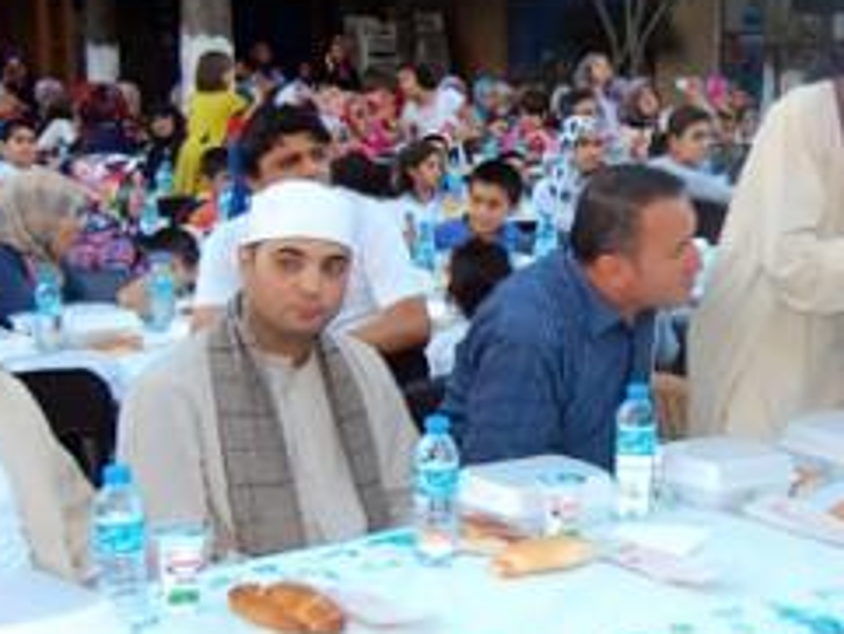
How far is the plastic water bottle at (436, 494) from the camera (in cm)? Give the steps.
Edges: (437, 412), (437, 559)
True size ≈ 24.4 cm
Apparent size = 559 − 412 = 147 px
Focal length ≈ 1690 px
Distance from the camera = focal length × true size ÷ apparent size = 1690 × 24.4 ÷ 147 = 280.5 cm
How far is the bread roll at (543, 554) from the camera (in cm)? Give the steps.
Edges: (493, 563), (592, 548)
True size ≈ 15.9 cm
Apparent size = √((592 − 493)² + (563 − 548)²) = 100 px
Distance from the camera = focal length × true size ÷ apparent size = 1690 × 15.9 ÷ 100 = 268.7 cm
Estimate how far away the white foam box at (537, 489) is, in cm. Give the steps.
Edges: (458, 497), (615, 491)
True size ≈ 27.1 cm
Apparent size = √((615 − 458)² + (497 − 491)²) = 157 px
Distance from the camera = focal length × true size ÷ apparent size = 1690 × 27.1 ÷ 157 = 291.7 cm
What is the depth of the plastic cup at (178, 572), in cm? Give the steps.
Edges: (182, 526), (182, 608)
True size ≈ 12.3 cm
Apparent size = 608 − 526 = 82 px
Distance from the camera = focal length × true size ÷ apparent size = 1690 × 12.3 ÷ 82 = 253.5 cm
